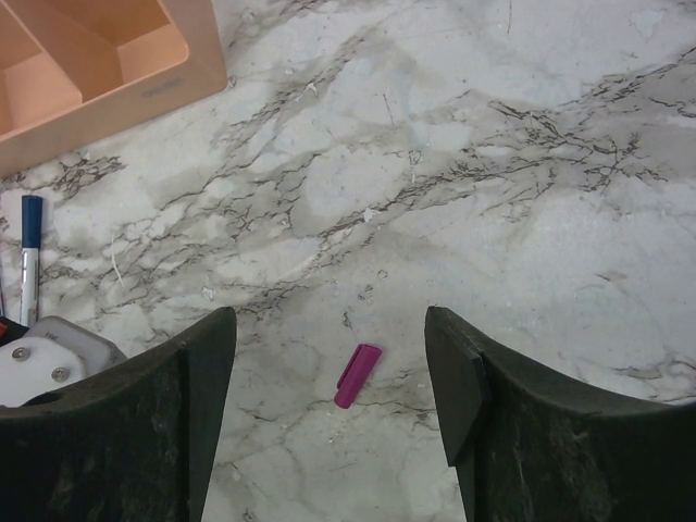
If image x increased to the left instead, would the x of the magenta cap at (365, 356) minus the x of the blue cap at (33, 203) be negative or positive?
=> negative
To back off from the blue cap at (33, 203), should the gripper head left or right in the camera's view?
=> right
